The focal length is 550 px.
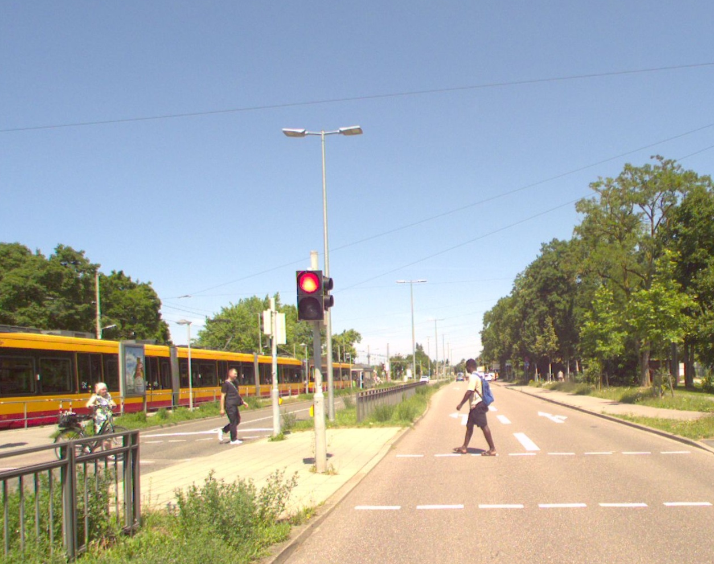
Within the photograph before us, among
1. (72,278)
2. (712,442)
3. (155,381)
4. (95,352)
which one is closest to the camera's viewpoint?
(712,442)

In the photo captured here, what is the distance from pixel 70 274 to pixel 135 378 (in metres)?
43.4

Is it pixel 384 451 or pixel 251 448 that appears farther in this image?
pixel 251 448

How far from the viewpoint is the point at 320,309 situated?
8440 mm

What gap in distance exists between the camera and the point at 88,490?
15.2 ft

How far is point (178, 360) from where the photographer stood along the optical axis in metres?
30.1

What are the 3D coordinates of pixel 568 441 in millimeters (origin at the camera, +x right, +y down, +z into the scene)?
(4553, 3334, 10926)

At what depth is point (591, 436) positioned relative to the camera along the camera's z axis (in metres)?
11.6

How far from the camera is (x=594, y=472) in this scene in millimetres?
7496

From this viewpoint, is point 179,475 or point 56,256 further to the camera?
point 56,256

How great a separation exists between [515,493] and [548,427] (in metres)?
8.31

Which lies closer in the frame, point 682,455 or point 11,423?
point 682,455

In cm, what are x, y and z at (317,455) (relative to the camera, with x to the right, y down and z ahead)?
(-66, 310, 994)

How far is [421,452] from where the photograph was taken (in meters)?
10.3

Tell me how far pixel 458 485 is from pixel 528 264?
2354 inches

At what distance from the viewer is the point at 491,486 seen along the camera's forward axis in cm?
671

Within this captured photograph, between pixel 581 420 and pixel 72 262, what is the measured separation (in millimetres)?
59361

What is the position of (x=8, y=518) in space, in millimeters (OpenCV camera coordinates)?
(-2573, 1785, 4473)

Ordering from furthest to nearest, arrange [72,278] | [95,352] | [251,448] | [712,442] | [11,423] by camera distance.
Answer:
1. [72,278]
2. [95,352]
3. [11,423]
4. [251,448]
5. [712,442]

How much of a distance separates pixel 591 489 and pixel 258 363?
35.8m

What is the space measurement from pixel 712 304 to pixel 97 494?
110ft

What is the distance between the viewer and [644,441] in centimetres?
1047

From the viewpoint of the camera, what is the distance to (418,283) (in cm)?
4280
